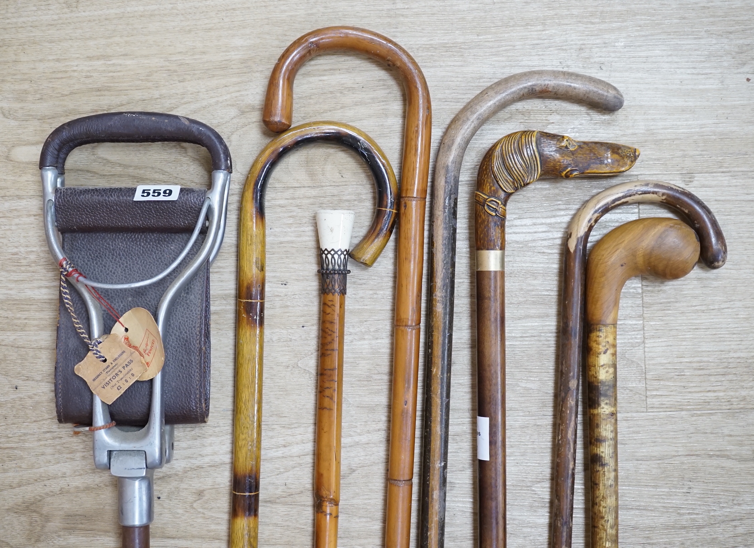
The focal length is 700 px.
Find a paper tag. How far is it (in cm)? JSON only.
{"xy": [111, 369], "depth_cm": 65.1}
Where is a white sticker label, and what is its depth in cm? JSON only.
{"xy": [157, 192], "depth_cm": 66.1}
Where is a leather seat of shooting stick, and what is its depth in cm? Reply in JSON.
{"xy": [123, 259], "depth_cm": 67.4}
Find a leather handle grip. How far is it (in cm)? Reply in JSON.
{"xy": [131, 135], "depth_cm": 66.8}
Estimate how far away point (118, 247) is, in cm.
67.5
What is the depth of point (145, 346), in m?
0.651
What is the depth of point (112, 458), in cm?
65.0
